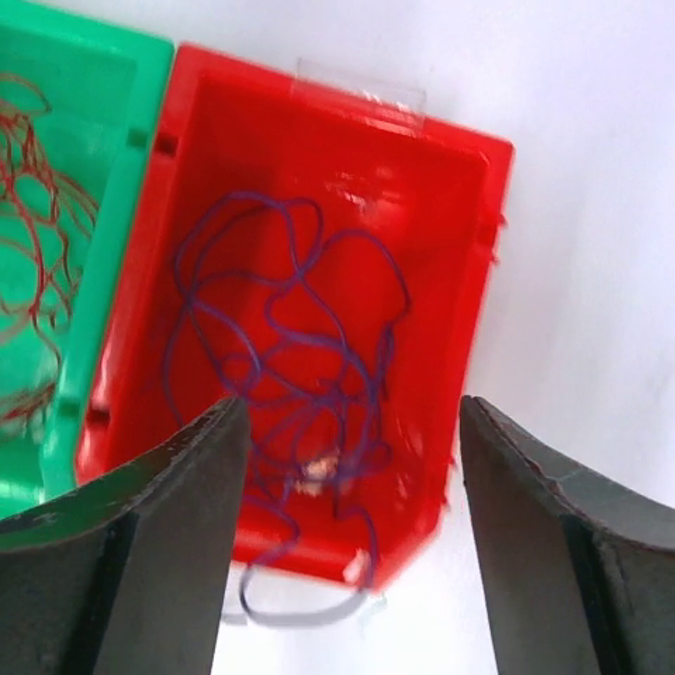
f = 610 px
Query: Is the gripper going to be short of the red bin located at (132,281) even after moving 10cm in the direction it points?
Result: no
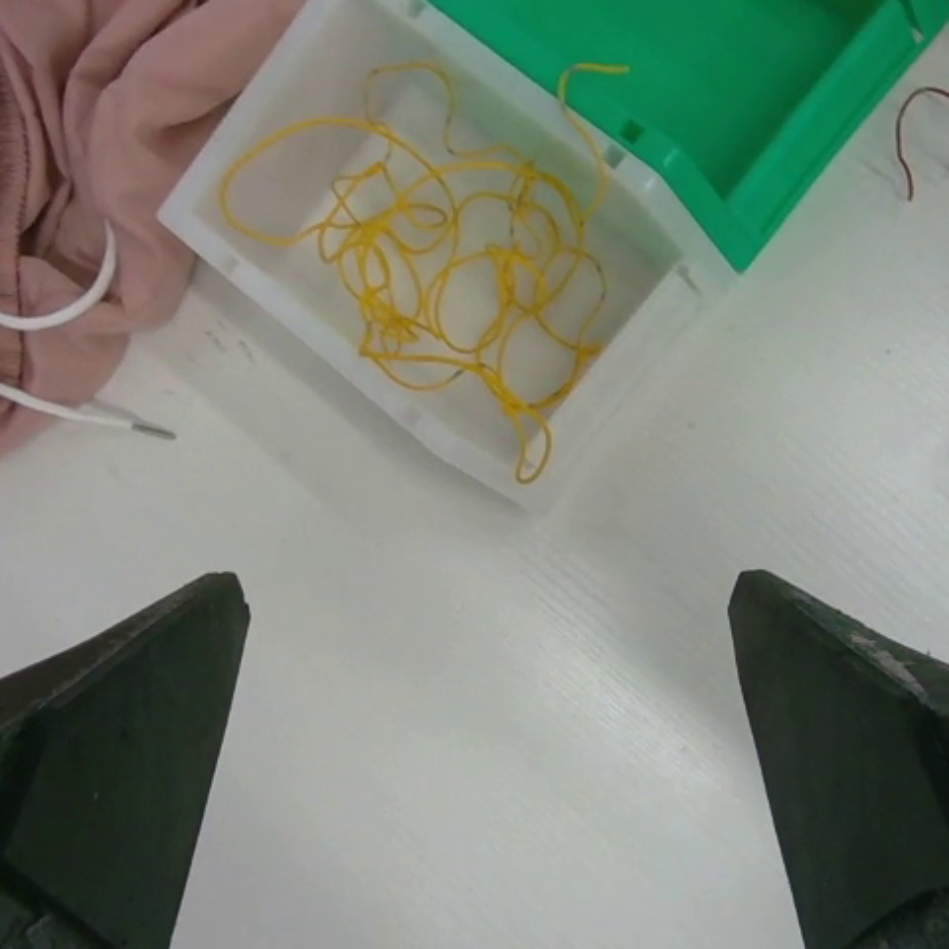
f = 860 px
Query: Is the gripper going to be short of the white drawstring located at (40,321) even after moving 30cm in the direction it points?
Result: no
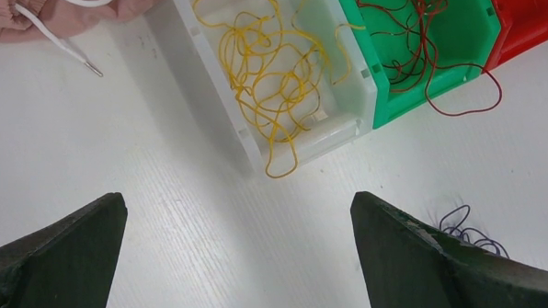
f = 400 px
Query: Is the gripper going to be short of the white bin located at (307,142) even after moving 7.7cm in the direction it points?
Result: yes
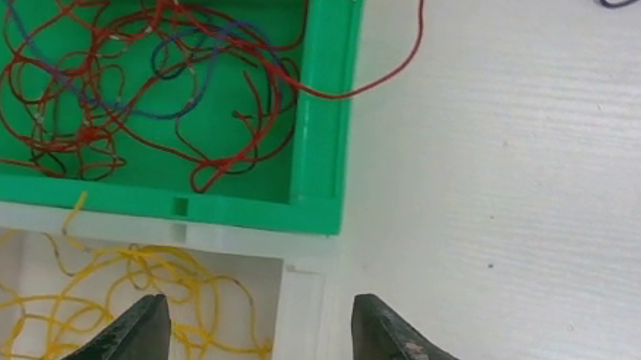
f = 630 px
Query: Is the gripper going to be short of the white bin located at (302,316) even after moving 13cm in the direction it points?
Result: no
